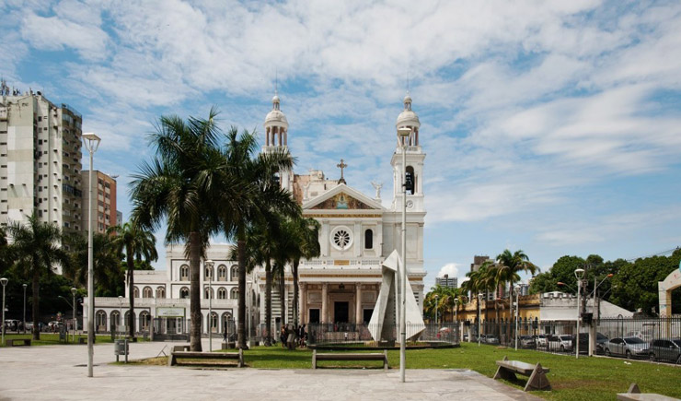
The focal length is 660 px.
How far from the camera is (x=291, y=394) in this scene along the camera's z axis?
14.6 meters

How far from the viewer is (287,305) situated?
238 feet

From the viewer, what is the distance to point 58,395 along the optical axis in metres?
14.3

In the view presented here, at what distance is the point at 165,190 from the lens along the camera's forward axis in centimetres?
2514

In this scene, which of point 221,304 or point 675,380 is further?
point 221,304

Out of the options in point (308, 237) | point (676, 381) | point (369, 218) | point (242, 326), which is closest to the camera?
point (676, 381)

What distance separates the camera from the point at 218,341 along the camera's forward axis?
178 feet

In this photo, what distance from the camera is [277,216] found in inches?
1212

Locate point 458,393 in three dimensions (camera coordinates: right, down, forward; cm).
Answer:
(269, 437, 1491)

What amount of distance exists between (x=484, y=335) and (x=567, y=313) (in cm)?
1205

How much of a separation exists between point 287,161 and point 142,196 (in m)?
7.20

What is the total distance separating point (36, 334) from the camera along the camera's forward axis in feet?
151

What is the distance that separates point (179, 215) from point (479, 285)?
46.7 meters

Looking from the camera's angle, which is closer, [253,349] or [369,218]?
[253,349]

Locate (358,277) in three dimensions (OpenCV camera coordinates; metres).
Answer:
(1.83, 7.89, 66.88)

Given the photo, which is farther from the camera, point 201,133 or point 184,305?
point 184,305

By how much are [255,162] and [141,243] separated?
28.1 m

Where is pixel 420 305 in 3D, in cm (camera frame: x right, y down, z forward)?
(816, 1075, 6719)

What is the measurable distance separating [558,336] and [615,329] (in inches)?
246

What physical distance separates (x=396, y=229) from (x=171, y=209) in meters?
50.9

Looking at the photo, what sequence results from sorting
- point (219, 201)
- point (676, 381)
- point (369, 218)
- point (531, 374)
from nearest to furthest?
point (531, 374) < point (676, 381) < point (219, 201) < point (369, 218)

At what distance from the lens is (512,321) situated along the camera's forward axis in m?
57.8

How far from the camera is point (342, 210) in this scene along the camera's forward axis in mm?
71750
